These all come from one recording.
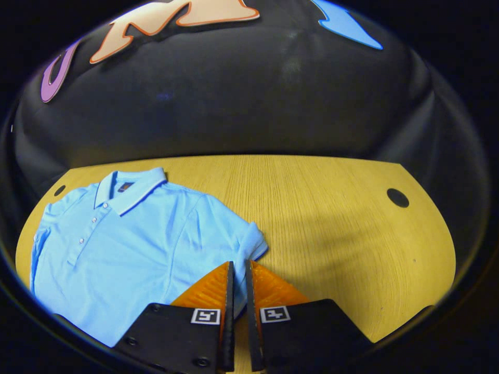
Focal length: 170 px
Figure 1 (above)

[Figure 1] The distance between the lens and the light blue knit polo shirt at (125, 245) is 6.3 inches.
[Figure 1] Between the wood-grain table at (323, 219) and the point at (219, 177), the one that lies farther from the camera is the point at (219, 177).
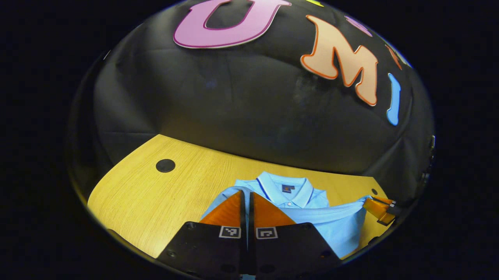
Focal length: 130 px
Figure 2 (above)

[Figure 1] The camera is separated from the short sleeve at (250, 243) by 5.9 inches.
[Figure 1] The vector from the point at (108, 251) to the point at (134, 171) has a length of 8.7 inches.
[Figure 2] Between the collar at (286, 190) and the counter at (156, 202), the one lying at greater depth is the collar.
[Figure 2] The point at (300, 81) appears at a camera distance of 9.7 inches.
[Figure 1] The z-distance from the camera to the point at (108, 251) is 5.7 inches.
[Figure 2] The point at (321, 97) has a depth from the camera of 10.2 inches.
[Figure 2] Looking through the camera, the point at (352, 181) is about 13.1 inches away.
